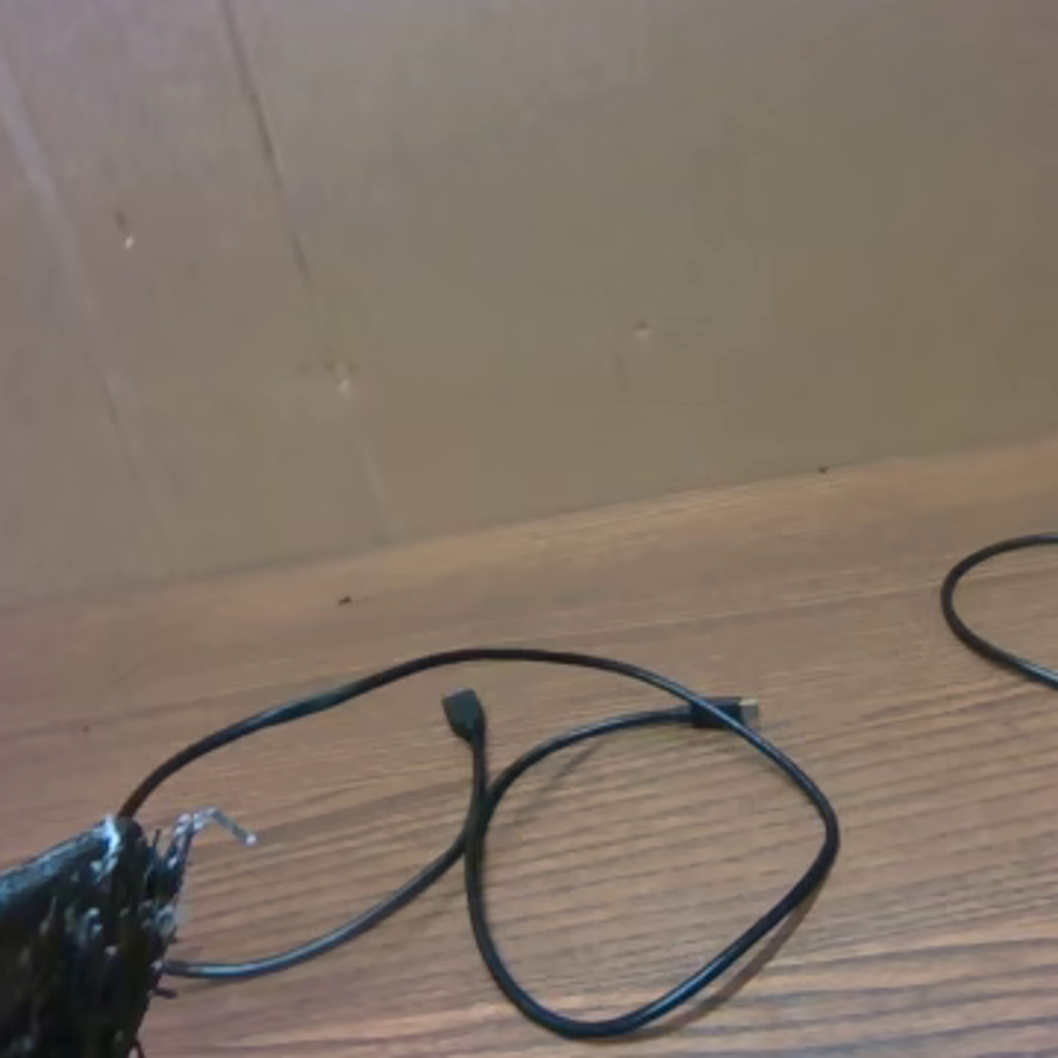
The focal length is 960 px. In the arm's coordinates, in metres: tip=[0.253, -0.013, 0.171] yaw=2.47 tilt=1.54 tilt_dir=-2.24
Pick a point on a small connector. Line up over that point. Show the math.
Small connector: at (465, 715)
Spot straight below the gripper: below the image
Gap right in the image ≈ -0.120 m
Gap up in the image ≈ 0.286 m
Image right, in the arm's axes = (cos(yaw), sin(yaw)) = (cos(2.47), sin(2.47)) = (-0.783, 0.622)
Image up, in the arm's axes = (-sin(yaw), cos(yaw)) = (-0.622, -0.783)
Move = gap right · image right + gap up · image up = -0.120 · (-0.783, 0.622) + 0.286 · (-0.622, -0.783) = (-0.084, -0.299) m
Goal = tip + move = (0.253, -0.013) + (-0.084, -0.299) = (0.169, -0.312) m
Distance to move = √((-0.084)² + (-0.299)²) = 0.311 m
Lined up to begin with (within 0.02 m)? 0.311 ≥ 0.02, so no
